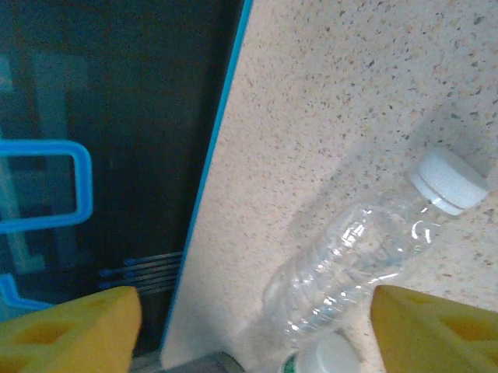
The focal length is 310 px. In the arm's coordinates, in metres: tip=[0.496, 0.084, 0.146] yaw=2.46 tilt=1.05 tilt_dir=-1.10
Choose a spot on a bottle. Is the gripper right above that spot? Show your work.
Bottle: pixel (360, 252)
Where the gripper would land: (462, 239)
Error right in the picture ≈ -0.065 m
Error up in the picture ≈ -0.023 m
Picture right, in the arm's axes = (cos(yaw), sin(yaw)) = (cos(2.46), sin(2.46)) = (-0.777, 0.630)
Picture up, in the arm's axes = (-sin(yaw), cos(yaw)) = (-0.630, -0.777)
Move = error right · picture right + error up · picture up = -0.065 · (-0.777, 0.630) + (-0.023) · (-0.630, -0.777) = (0.065, -0.023) m
Target = tip + move = (0.496, 0.084) + (0.065, -0.023) = (0.561, 0.061) m
Length of the move = √(0.065² + (-0.023)²) = 0.069 m
Lined up (within 0.02 m)? 0.069 ≥ 0.02, so no
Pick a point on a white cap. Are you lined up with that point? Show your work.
White cap: pixel (443, 178)
Where the gripper would land: (462, 239)
Error right in the picture ≈ -0.001 m
Error up in the picture ≈ 0.034 m
Picture right, in the arm's axes = (cos(yaw), sin(yaw)) = (cos(2.46), sin(2.46)) = (-0.777, 0.630)
Picture up, in the arm's axes = (-sin(yaw), cos(yaw)) = (-0.630, -0.777)
Move = error right · picture right + error up · picture up = -0.001 · (-0.777, 0.630) + 0.034 · (-0.630, -0.777) = (-0.021, -0.027) m
Target = tip + move = (0.496, 0.084) + (-0.021, -0.027) = (0.475, 0.057) m
Length of the move = √((-0.021)² + (-0.027)²) = 0.034 m
Lined up (within 0.02 m)? 0.034 ≥ 0.02, so no
